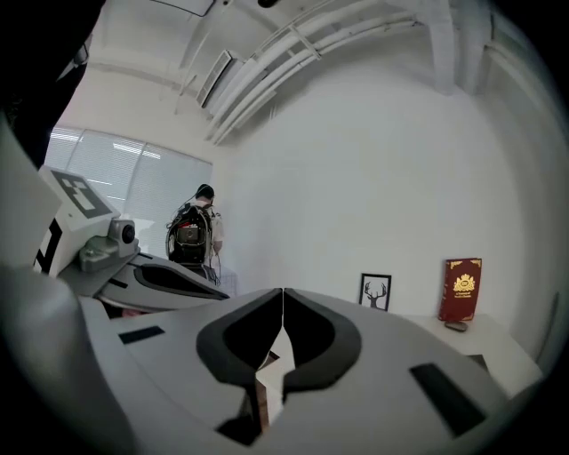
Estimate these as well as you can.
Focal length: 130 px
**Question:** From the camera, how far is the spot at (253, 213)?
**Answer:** It's about 135.2 cm away.

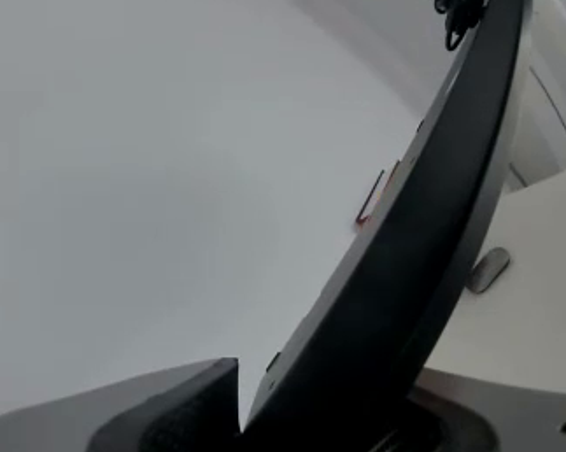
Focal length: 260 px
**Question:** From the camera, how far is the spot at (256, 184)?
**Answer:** It's about 41.2 cm away.

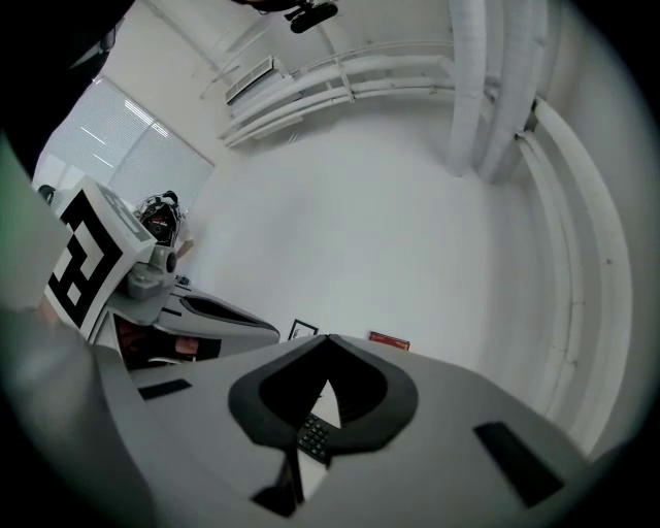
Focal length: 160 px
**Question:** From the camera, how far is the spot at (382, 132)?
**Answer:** It's about 103.4 cm away.

